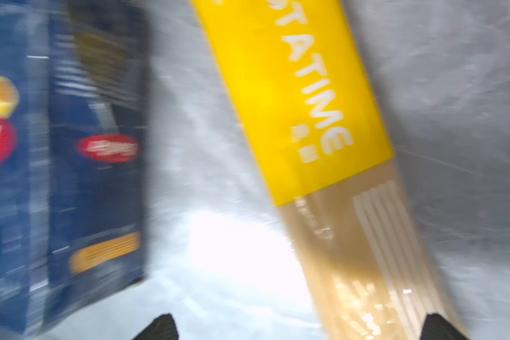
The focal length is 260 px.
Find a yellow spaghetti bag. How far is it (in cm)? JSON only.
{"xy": [269, 10], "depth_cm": 14.7}
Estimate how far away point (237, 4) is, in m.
0.149
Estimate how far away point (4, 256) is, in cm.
13.8
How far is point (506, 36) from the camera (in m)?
0.159
